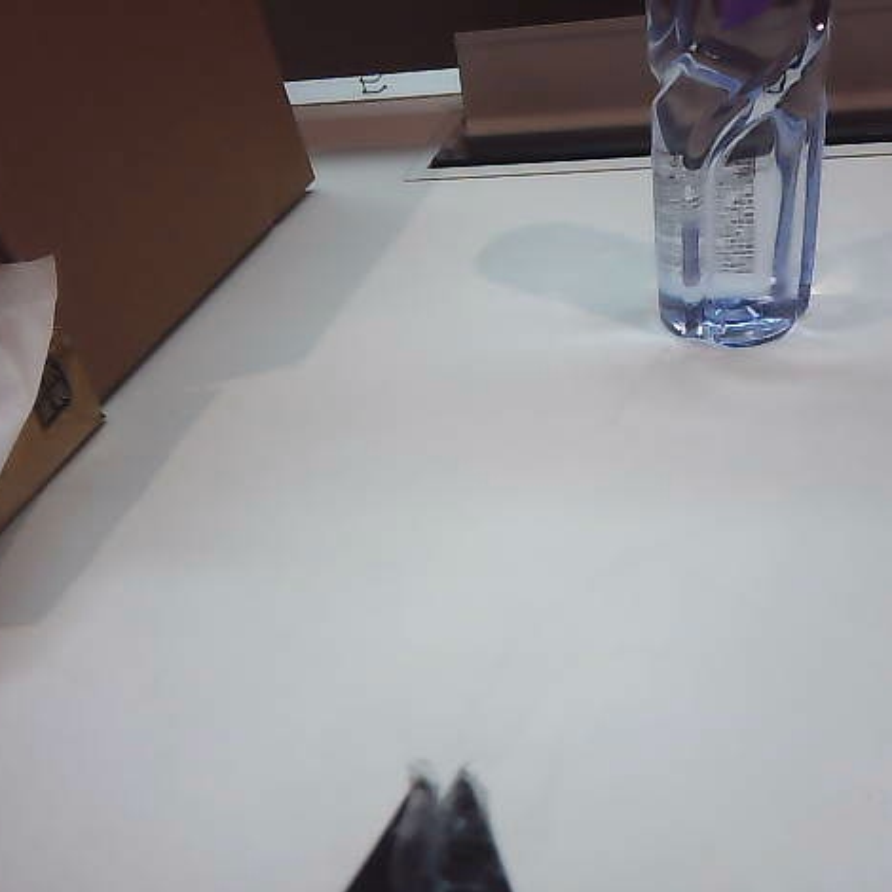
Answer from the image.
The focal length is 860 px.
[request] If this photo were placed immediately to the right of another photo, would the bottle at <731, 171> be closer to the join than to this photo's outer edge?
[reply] no
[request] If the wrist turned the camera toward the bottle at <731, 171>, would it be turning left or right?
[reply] right
